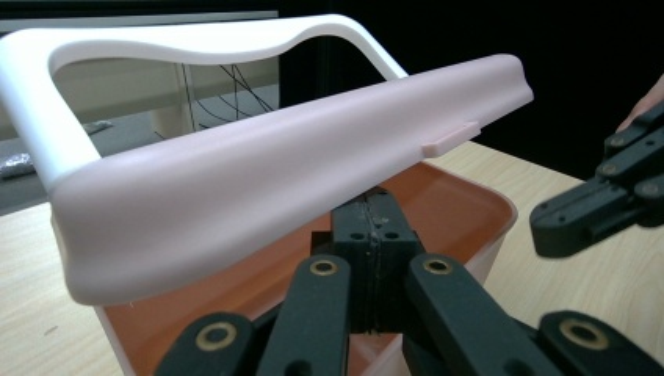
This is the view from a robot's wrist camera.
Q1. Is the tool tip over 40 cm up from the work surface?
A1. No.

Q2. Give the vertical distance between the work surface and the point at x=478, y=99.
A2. Approx. 19.7 cm.

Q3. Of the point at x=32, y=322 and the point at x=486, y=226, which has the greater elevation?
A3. The point at x=486, y=226.

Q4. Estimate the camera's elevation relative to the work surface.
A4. Approx. 24.7 cm.

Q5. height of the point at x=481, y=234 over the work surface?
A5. Approx. 9.8 cm.

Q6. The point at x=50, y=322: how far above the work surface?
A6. Approx. 0.0 cm.

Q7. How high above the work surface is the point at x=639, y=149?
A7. Approx. 18.1 cm.

